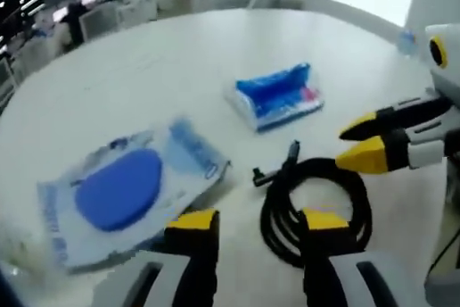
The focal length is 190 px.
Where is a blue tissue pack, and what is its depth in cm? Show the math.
Position in the image: (270, 100)
Endpoints: (267, 75), (283, 123)
Size in pixels = √((283 - 267)² + (123 - 75)²) = 51 px
Actual size ≈ 7.1 cm
Depth = focal length · actual size / size in pixels = 190 · 7.1 / 51 = 26.5 cm
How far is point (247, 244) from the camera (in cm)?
13.4
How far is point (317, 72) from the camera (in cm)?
37.9
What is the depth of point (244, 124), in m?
0.237
